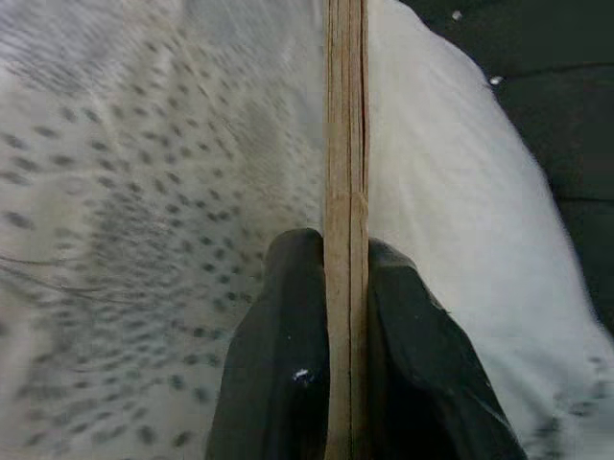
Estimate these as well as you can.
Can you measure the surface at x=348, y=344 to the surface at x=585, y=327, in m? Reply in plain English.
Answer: The real-world distance between the surface at x=348, y=344 and the surface at x=585, y=327 is approximately 0.325 m.
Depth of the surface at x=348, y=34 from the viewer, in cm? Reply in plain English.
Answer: The surface at x=348, y=34 is at a depth of 9.7 cm.
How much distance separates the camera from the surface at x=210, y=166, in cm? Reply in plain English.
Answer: The z-distance from the camera to the surface at x=210, y=166 is 25.2 cm.
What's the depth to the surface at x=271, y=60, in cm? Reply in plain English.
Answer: The surface at x=271, y=60 appears at a camera distance of 41.5 cm.
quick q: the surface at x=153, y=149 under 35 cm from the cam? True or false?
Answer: True.
